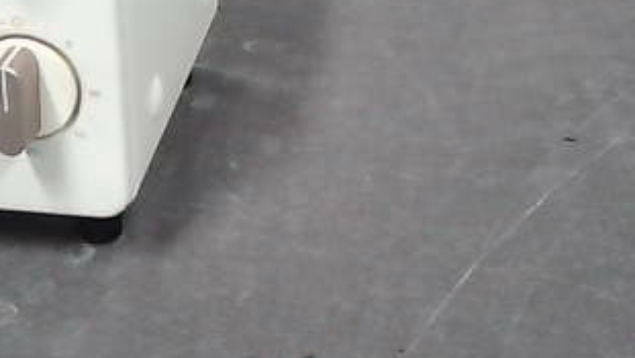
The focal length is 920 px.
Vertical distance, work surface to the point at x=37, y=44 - 9.3 cm
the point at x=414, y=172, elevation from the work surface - 0.0 cm
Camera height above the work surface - 21.8 cm
